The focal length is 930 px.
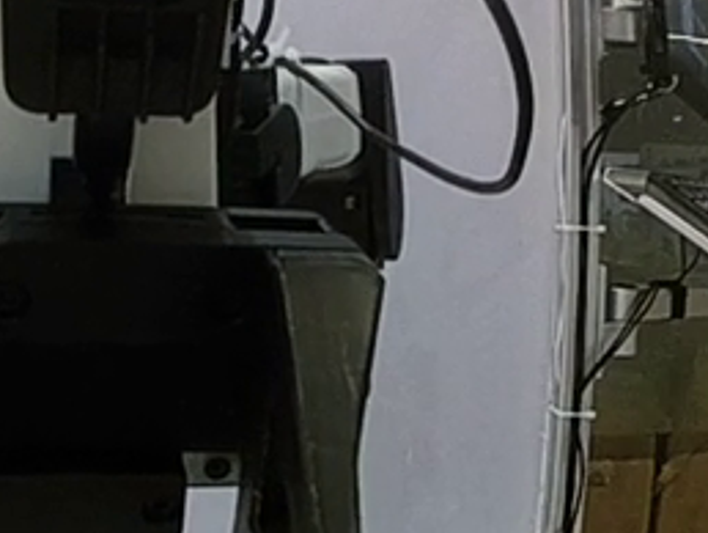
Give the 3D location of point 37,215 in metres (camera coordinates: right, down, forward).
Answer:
(-0.060, -0.010, 0.169)

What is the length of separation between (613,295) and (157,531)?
671 mm

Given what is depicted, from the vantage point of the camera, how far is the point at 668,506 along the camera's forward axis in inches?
103.35

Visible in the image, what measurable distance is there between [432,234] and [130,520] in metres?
0.619

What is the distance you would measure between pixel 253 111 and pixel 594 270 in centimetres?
54.1

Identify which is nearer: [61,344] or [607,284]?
[61,344]

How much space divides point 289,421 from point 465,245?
2.153 feet

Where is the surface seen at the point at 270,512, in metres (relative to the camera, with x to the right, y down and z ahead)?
(-0.014, 0.042, 0.153)

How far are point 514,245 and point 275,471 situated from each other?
65.9 centimetres

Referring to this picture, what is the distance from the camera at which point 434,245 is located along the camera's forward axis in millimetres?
782

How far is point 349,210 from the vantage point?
1.775ft

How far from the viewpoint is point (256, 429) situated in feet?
0.550

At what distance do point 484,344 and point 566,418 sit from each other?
9.9 cm

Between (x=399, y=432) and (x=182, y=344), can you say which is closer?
(x=182, y=344)

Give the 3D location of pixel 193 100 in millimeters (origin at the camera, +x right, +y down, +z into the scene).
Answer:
(-27, -28, 153)

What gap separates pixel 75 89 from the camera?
0.481ft

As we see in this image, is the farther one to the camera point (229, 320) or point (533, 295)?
point (533, 295)

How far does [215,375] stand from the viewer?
184mm

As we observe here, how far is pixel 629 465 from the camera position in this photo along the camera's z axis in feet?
8.534

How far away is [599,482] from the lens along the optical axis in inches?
102.20

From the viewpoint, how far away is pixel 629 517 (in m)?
2.612
